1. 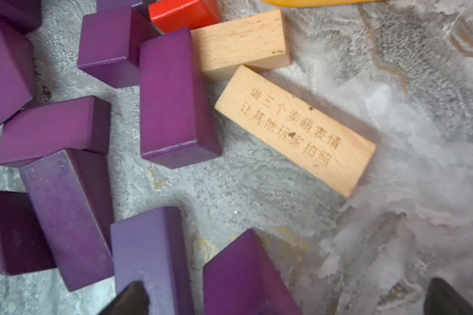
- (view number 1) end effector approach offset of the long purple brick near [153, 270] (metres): 0.04
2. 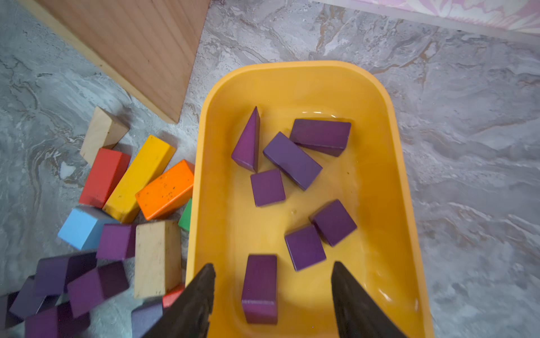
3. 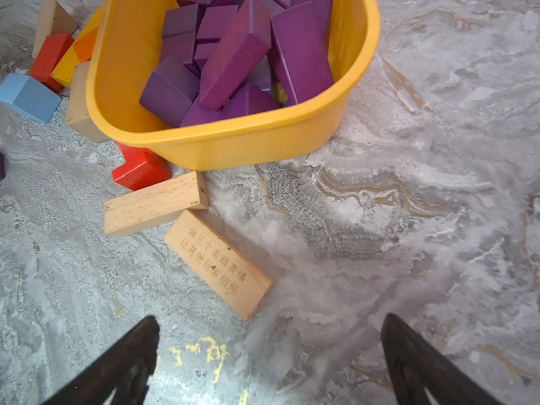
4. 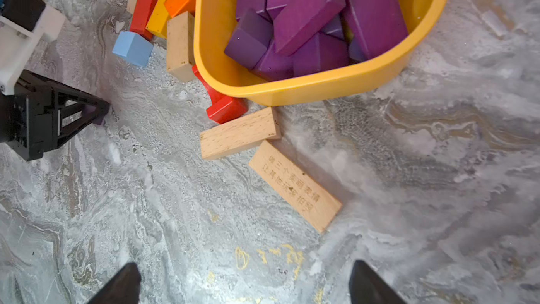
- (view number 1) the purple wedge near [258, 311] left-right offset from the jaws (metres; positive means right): -0.01
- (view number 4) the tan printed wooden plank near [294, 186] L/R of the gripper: right
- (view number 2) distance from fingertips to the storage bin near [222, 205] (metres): 0.11
